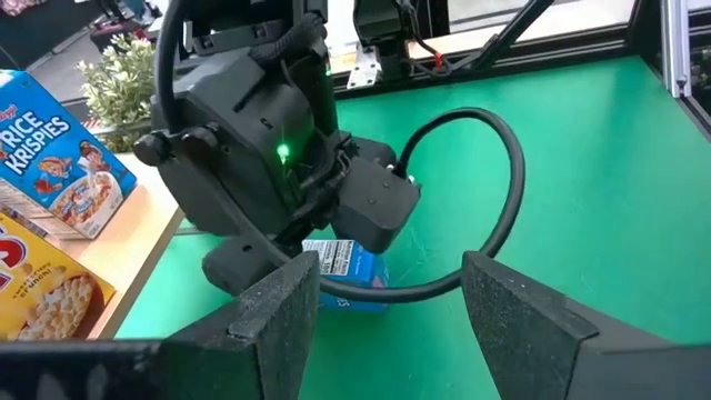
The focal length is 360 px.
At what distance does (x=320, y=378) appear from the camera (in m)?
0.330

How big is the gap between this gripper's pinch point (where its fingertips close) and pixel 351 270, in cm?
20.9

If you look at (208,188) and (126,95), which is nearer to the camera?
(208,188)

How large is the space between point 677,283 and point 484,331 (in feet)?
1.071

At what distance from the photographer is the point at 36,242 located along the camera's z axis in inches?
8.47

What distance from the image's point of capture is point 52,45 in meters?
4.512

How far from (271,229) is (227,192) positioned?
32 mm

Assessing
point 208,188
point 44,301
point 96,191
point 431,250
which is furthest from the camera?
point 431,250

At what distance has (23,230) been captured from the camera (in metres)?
0.210

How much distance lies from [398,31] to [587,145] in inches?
12.29

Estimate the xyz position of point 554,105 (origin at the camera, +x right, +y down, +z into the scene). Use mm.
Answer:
(270, -136, 492)

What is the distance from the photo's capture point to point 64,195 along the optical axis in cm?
28.5

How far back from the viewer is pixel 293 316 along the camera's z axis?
0.257 feet

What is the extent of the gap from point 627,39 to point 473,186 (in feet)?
1.128

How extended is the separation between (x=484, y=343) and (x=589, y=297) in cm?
28.8

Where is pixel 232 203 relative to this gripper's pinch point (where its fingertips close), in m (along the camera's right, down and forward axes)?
(-0.068, -0.019, 0.057)

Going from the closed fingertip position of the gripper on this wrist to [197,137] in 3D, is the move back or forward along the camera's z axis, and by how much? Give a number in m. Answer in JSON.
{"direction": "forward", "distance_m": 0.033}

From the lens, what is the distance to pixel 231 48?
0.173 m

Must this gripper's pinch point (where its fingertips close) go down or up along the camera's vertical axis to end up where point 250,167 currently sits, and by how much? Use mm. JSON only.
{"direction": "up", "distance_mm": 35}

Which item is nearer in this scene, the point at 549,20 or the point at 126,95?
the point at 126,95

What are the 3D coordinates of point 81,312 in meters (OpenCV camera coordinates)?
(-0.185, 0.073, 0.238)

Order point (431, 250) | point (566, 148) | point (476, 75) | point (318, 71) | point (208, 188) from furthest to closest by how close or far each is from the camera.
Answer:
1. point (476, 75)
2. point (566, 148)
3. point (431, 250)
4. point (318, 71)
5. point (208, 188)

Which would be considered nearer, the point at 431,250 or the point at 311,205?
the point at 311,205

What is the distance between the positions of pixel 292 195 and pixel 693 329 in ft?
1.086

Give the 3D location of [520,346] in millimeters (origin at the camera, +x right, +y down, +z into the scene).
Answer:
(34, 30, 75)

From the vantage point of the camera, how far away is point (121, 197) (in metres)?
0.332

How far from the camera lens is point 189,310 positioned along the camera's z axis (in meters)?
0.417
